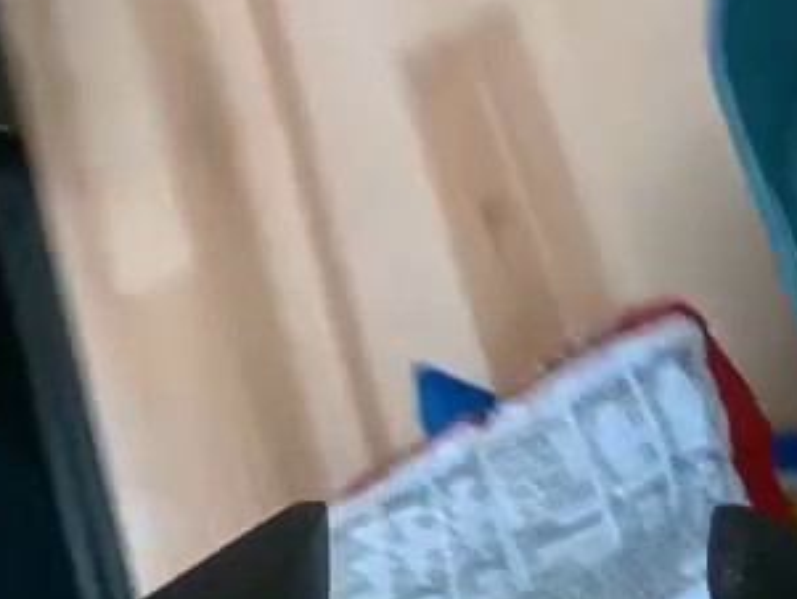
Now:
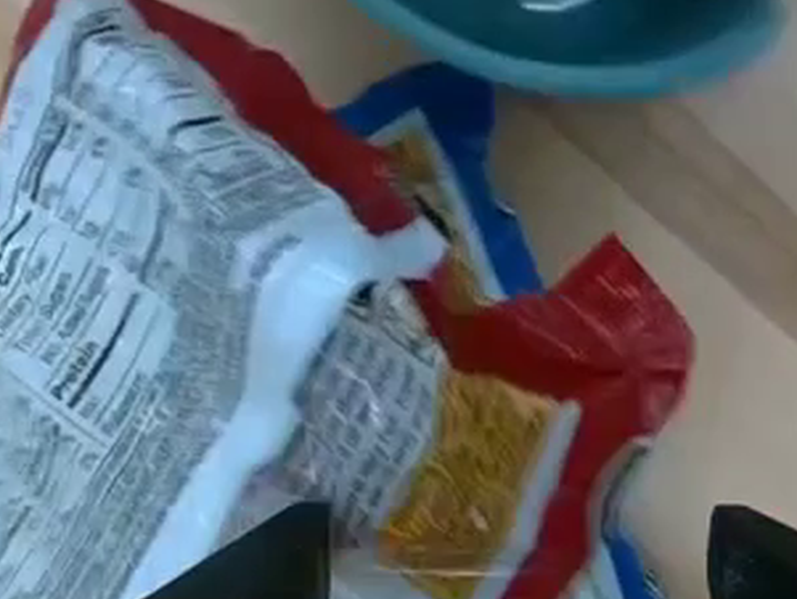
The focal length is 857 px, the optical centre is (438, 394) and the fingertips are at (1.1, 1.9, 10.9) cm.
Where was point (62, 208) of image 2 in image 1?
[588, 433]
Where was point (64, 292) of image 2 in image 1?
[558, 483]
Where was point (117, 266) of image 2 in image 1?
[601, 491]
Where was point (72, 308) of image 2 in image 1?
[558, 496]
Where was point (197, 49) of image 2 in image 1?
[727, 396]
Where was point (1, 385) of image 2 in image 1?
[484, 506]
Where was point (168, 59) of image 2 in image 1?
[710, 396]
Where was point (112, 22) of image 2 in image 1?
[691, 354]
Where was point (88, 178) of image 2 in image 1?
[615, 427]
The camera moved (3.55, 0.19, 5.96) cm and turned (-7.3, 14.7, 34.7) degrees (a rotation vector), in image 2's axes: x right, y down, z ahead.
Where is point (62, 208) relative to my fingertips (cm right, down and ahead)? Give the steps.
In image 1: (588, 433)
Lens distortion: small
With the camera's turn undone = (588, 433) rotated by (7.3, -14.7, -34.7) degrees = (343, 303)
Shift in x = 343 - 62 = 281 px
Pixels from centre = 343 - 438 = -95 px
Depth = (focal length * move right - pixels from centre * move ahead) / shift = (857 * 3.55 - (-95) * 5.96) / 281 = (3042.35 - (-566.2)) / 281 = 3608.55 / 281 = 12.8 cm
Right of the camera = (x - centre x) * depth / focal length = (62 - 438) * 12.8 / 857 = -5.6 cm
Down from the camera = (y - centre y) * depth / focal length = (208 - 394) * 12.8 / 857 = -2.8 cm
From the fingertips = (right, down, depth) - fingertips = (-5.6, -2.8, 12.8) - (1.1, 1.9, 10.9) = (-6.7, -4.7, 1.9) cm
Would the fingertips close on that exact spot? no
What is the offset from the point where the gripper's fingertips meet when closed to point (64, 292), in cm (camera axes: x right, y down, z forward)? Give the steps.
In image 1: (558, 483)
Lens distortion: small
With the camera's turn undone = (558, 483) rotated by (7.3, -14.7, -34.7) degrees = (347, 361)
Shift in x = 347 - 64 = 283 px
Pixels from centre = 347 - 438 = -91 px
Depth = (focal length * move right - pixels from centre * move ahead) / shift = (857 * 3.55 - (-91) * 5.96) / 283 = (3042.35 - (-542.36)) / 283 = 3584.71 / 283 = 12.7 cm
Right of the camera = (x - centre x) * depth / focal length = (64 - 438) * 12.7 / 857 = -5.5 cm
Down from the camera = (y - centre y) * depth / focal length = (292 - 394) * 12.7 / 857 = -1.5 cm
From the fingertips = (right, down, depth) - fingertips = (-5.5, -1.5, 12.7) - (1.1, 1.9, 10.9) = (-6.6, -3.4, 1.8) cm
Would the fingertips close on that exact spot? no
